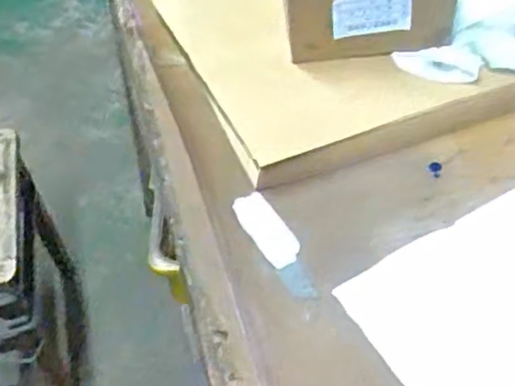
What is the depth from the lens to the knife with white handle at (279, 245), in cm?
52.5
